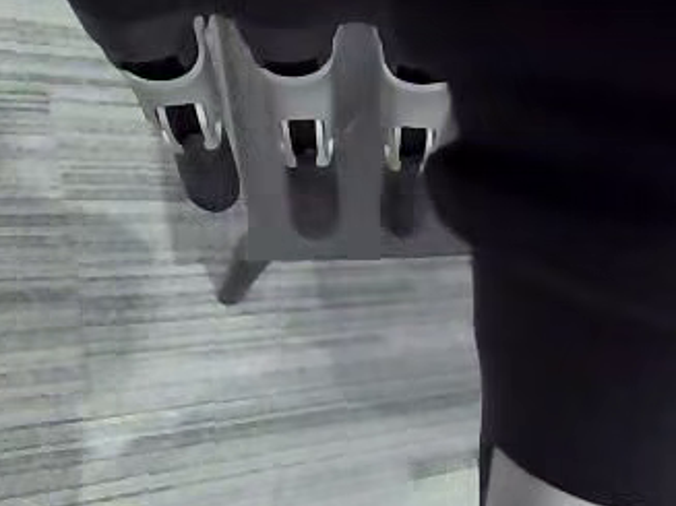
So how far away from us is the surface at (60, 116) in this picture?
Answer:
64.5 centimeters.
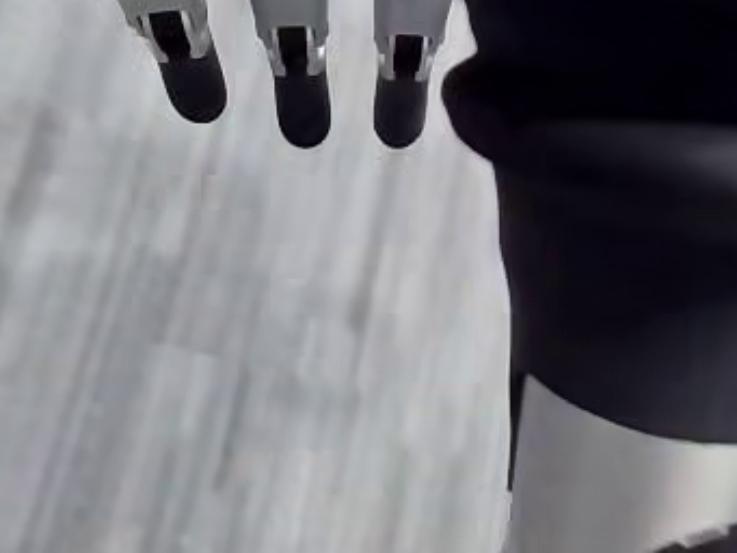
So how far away from us is the surface at (411, 245) in this picture?
Answer:
95.7 centimeters.
